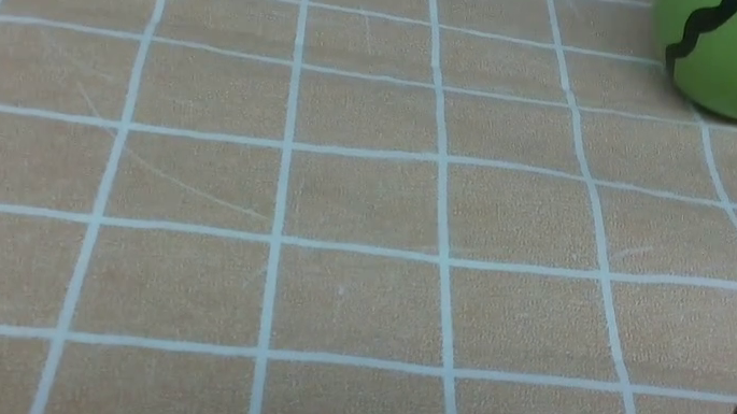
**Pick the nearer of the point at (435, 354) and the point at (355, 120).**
The point at (435, 354) sits closer.

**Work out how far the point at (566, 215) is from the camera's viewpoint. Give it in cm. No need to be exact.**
Somewhere near 29 centimetres.

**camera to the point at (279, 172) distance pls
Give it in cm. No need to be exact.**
29 centimetres, roughly.

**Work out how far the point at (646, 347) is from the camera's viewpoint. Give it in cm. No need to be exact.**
That's 26 centimetres.

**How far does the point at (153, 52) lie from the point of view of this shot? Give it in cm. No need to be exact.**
Looks like 32 centimetres.

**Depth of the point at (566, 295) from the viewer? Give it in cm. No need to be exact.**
It's 27 centimetres away.

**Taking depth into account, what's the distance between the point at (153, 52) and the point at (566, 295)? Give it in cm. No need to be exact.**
Best guess: 15 centimetres.

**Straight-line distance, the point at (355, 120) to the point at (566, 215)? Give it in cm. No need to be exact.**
It comes to 7 centimetres.

